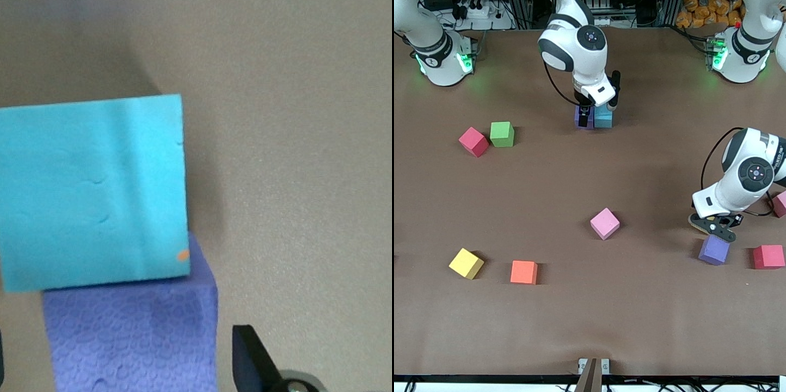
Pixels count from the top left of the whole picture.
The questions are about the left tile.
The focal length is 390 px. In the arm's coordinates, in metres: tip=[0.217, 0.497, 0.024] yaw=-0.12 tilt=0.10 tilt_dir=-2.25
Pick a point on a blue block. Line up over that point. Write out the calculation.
Blue block: at (86, 192)
Spot straight below the gripper: (118, 331)
Error right in the image ≈ -0.005 m
Error up in the image ≈ 0.066 m
Image right, in the arm's axes = (cos(yaw), sin(yaw)) = (cos(-0.12), sin(-0.12)) = (0.993, -0.120)
Image up, in the arm's axes = (-sin(yaw), cos(yaw)) = (0.120, 0.993)
Move = error right · image right + error up · image up = -0.005 · (0.993, -0.120) + 0.066 · (0.120, 0.993) = (0.003, 0.066) m
Target = tip + move = (0.217, 0.497) + (0.003, 0.066) = (0.220, 0.563) m
Length of the move = √(0.003² + 0.066²) = 0.066 m
Already lined up (within 0.02 m)? 0.066 ≥ 0.02, so no
